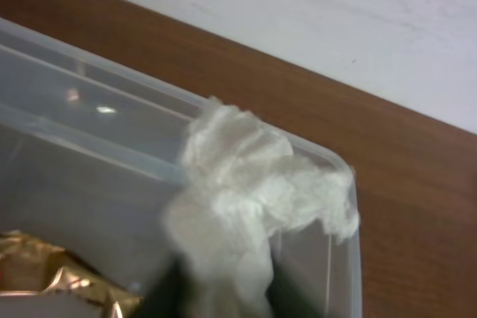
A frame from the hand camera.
how far is the brown-gold snack wrapper near (x=8, y=264) off the gripper centerline, left or right in centimetres? Answer in a sentence.
=> The left/right gap between the gripper fingers and the brown-gold snack wrapper near (x=8, y=264) measures 13.6 cm to the left.
Please estimate how far the brown-gold snack wrapper near (x=8, y=264) lies ahead of the gripper tips along its pointing axis. Give it in centimetres. Answer in a sentence.
=> The gripper's remaining advance to be level with the brown-gold snack wrapper near (x=8, y=264) is 5.9 cm.
